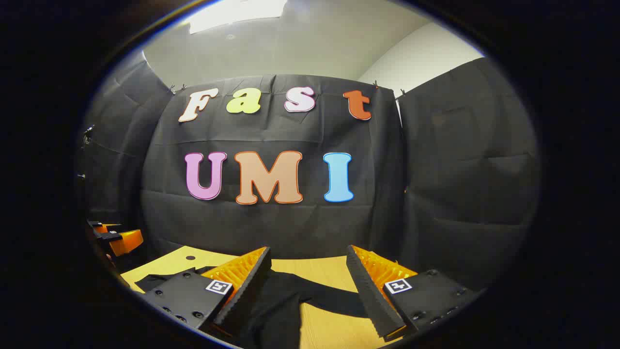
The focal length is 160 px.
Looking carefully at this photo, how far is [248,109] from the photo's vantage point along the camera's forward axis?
2.723ft

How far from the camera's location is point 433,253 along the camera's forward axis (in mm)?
650

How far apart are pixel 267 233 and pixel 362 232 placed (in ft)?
1.69

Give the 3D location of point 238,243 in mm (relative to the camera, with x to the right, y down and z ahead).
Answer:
(-360, 319, 746)

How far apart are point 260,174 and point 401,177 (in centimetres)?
84.2

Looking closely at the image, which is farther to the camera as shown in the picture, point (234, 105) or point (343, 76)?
point (343, 76)

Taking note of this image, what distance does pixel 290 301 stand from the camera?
36.7cm

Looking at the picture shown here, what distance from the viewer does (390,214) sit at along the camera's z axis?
2.823ft

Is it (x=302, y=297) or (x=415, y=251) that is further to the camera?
(x=415, y=251)

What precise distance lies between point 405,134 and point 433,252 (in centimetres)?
91.2

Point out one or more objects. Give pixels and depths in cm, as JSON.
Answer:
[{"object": "sleeve", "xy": [329, 295], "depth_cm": 39.9}]

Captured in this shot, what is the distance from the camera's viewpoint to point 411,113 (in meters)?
0.86

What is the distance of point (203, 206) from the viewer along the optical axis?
740 millimetres

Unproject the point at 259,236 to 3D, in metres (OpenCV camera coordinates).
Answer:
(-0.242, 0.272, 0.762)

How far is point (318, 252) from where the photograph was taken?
2.592ft

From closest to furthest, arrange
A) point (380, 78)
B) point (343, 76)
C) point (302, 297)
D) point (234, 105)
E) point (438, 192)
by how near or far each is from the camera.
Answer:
point (302, 297) → point (438, 192) → point (234, 105) → point (380, 78) → point (343, 76)

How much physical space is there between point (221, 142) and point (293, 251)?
0.80 meters

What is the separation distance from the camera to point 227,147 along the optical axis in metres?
0.79
